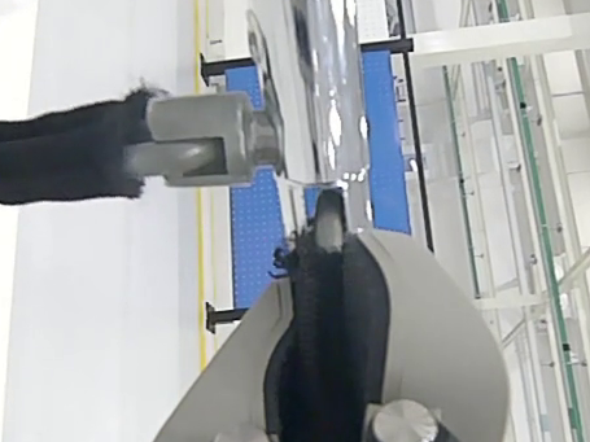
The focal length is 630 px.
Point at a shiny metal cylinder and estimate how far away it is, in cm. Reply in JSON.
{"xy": [306, 71], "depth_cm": 10.8}
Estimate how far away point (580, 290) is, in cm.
495.0
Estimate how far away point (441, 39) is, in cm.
312.6
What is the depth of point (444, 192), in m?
5.361
